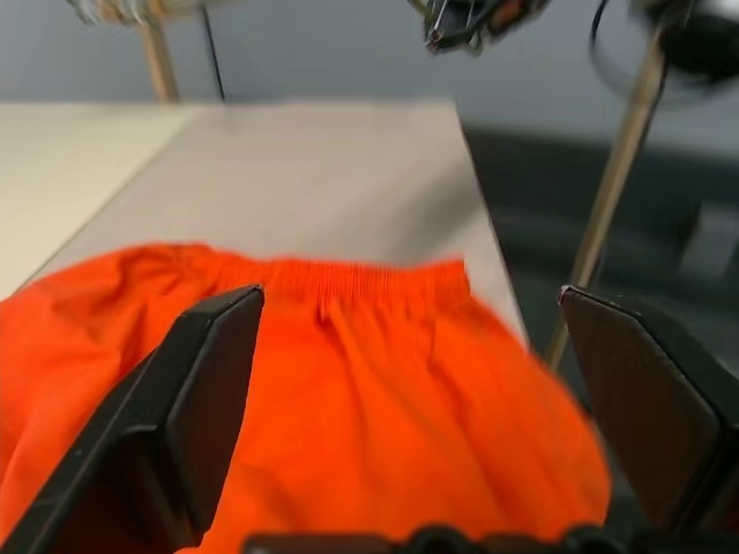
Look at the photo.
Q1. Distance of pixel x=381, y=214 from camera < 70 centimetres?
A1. Yes

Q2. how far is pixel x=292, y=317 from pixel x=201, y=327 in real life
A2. 22.1 centimetres

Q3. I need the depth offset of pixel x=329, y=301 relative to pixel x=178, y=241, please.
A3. My estimate is -8.9 centimetres.

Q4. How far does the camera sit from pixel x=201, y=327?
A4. Estimated at 7.6 centimetres.

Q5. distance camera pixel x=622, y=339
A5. Somewhere near 8.1 centimetres.

